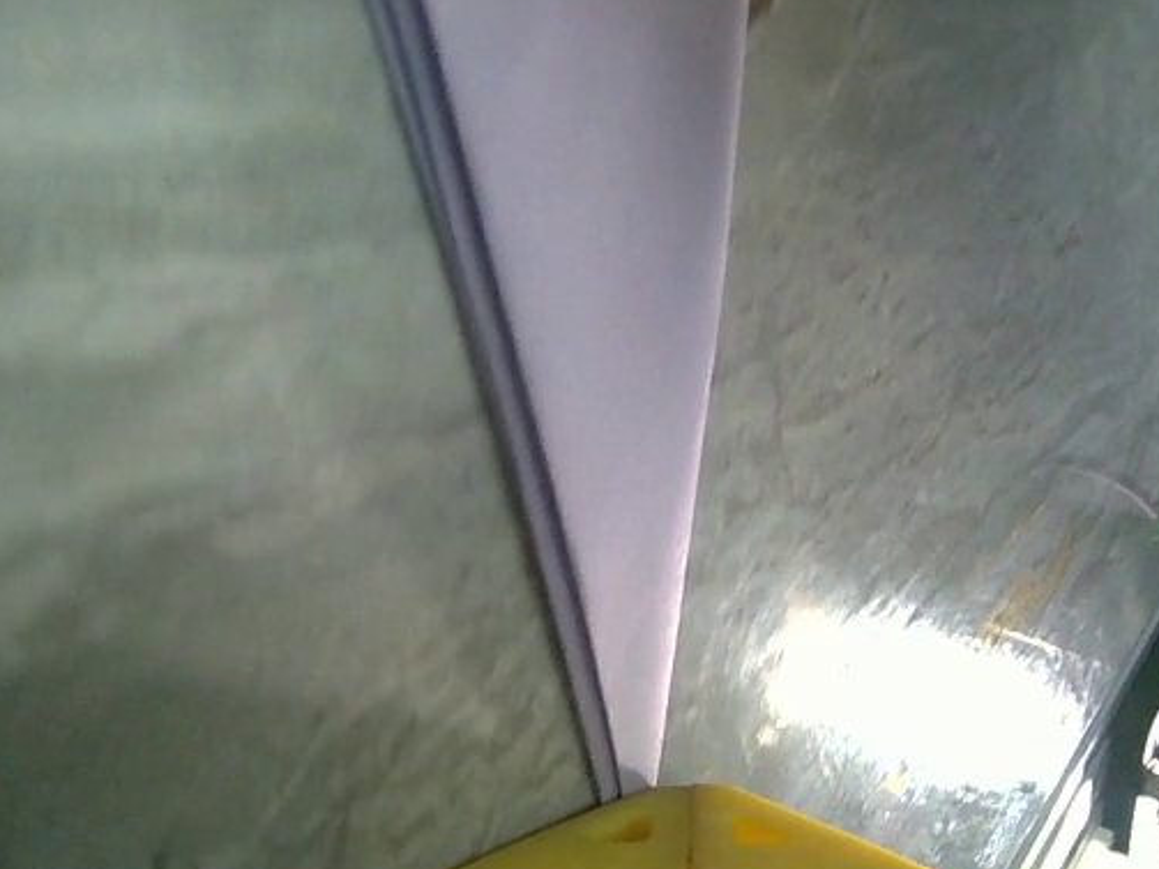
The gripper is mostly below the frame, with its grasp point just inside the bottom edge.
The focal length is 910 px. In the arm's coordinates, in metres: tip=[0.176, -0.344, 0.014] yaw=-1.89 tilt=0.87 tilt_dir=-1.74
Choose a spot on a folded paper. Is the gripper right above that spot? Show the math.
Folded paper: pixel (602, 291)
Going straight down, the gripper lands at: (659, 825)
Error right in the image ≈ -0.007 m
Error up in the image ≈ 0.056 m
Image right, in the arm's axes = (cos(yaw), sin(yaw)) = (cos(-1.89), sin(-1.89)) = (-0.314, -0.949)
Image up, in the arm's axes = (-sin(yaw), cos(yaw)) = (0.949, -0.314)
Move = error right × image right + error up × image up = -0.007 × (-0.314, -0.949) + 0.056 × (0.949, -0.314) = (0.055, -0.011) m
Goal = tip + move = (0.176, -0.344) + (0.055, -0.011) = (0.231, -0.355) m
Distance to move = √(0.055² + (-0.011)²) = 0.056 m
Lined up (within 0.02 m)? 0.056 ≥ 0.02, so no
